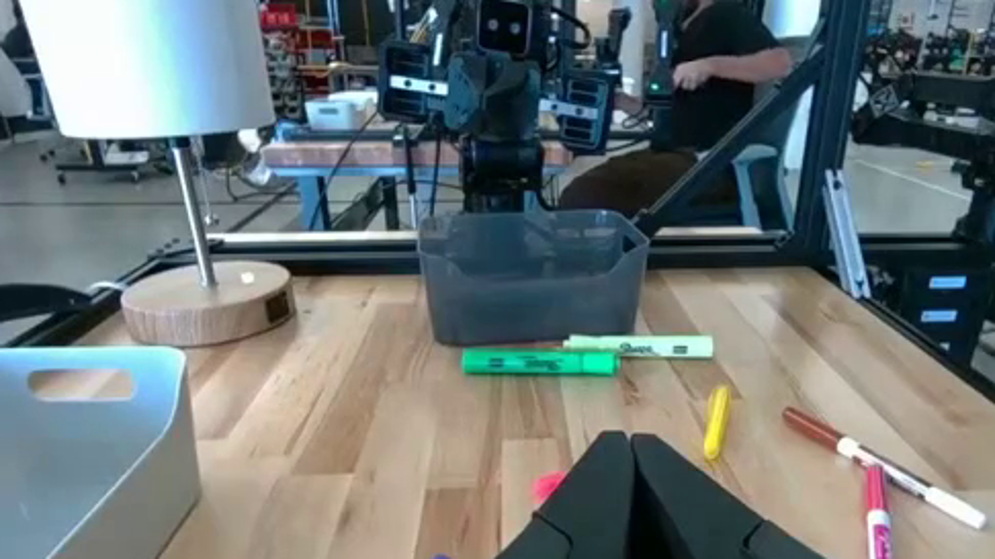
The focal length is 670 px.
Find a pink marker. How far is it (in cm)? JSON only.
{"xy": [875, 519], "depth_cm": 34.7}
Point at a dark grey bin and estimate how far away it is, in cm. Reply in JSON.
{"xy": [535, 248], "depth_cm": 67.5}
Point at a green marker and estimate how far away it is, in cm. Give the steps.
Pixel: (484, 359)
Edge pixels: (461, 361), (617, 363)
Apparent size = √((617 - 461)² + (363 - 361)²) = 156 px
True size ≈ 12.1 cm
Distance from the camera = focal length × true size / apparent size = 670 × 12.1 / 156 = 52.0 cm
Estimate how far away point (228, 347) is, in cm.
55.7
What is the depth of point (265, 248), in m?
0.754
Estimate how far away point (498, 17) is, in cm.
53.5
